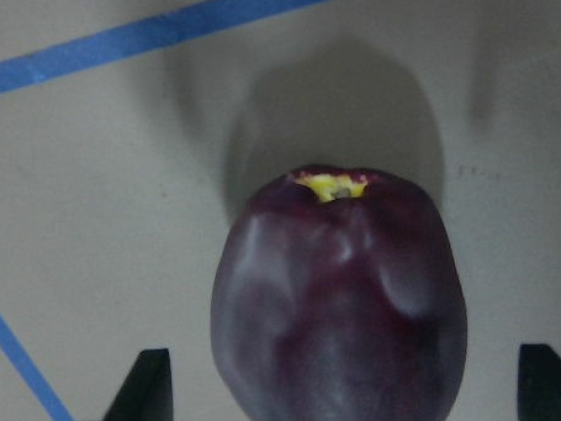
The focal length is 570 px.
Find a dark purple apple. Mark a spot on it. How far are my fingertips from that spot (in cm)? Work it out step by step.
Where the fingertips would meet: pixel (341, 359), depth ≈ 16.0 cm
Dark purple apple: pixel (338, 306), depth ≈ 14.7 cm
Forward = object depth − fingertip depth = 14.7 − 16.0 = -1.3 cm
Right of the fingertips ≈ -0.2 cm
Down from the fingertips ≈ -1.8 cm
Distance = √(forward² + right² + down²) = √((-1.3)² + (-0.2)² + (-1.8)²) = 2.2 cm
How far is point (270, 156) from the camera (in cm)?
19.1
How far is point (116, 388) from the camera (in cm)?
24.9
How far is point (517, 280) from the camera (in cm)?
21.1
